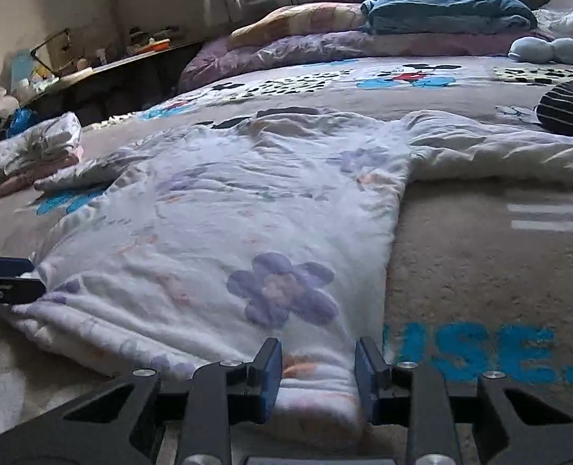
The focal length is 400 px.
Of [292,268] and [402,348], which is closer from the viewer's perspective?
[402,348]

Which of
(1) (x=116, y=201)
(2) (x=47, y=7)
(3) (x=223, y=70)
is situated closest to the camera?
(1) (x=116, y=201)

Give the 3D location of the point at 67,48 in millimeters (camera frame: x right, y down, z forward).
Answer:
(-1155, -969, 1692)

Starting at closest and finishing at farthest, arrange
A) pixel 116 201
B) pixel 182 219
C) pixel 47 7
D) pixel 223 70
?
pixel 182 219 < pixel 116 201 < pixel 223 70 < pixel 47 7

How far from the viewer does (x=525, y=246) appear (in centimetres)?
18.0

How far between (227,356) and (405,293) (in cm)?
8.3

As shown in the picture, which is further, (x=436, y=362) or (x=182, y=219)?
(x=182, y=219)

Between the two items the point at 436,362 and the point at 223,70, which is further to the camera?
the point at 223,70

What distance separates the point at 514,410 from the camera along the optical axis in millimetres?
63

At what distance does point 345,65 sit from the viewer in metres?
1.04

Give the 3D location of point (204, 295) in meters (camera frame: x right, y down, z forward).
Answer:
(-0.041, 0.031, 0.192)

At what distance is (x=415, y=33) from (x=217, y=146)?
98.9cm

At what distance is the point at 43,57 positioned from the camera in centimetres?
162.9

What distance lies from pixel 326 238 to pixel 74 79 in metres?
1.46

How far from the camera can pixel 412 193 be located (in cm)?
26.0

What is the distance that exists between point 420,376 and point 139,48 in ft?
6.73

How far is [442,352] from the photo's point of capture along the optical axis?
139 millimetres

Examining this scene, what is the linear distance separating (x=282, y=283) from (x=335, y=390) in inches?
2.94

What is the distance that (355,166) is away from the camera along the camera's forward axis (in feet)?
0.97

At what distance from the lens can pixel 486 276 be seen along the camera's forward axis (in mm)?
169

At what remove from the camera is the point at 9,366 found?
187 mm

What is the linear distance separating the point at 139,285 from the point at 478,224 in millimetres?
194

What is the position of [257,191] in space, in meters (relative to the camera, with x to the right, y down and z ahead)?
(-0.021, -0.029, 0.282)
